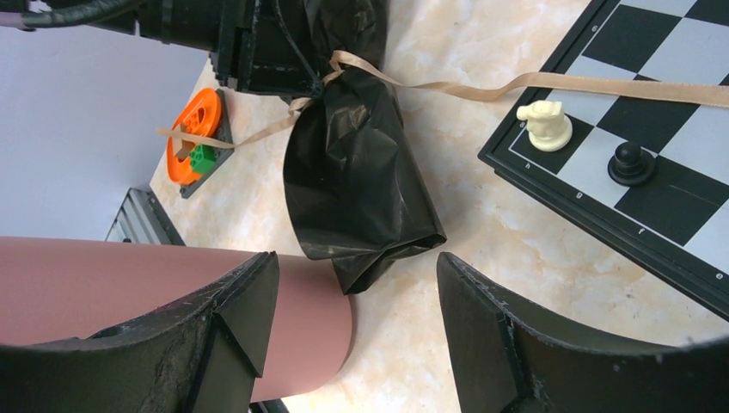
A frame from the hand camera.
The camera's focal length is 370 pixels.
If the image were cropped to keep only x >= width / 2, would the part of the chessboard located at (657, 212) be cut out?
=> No
If this photo were flipped top to bottom, which half would the part of the chessboard located at (657, 212) appear in, left or right?
=> Right
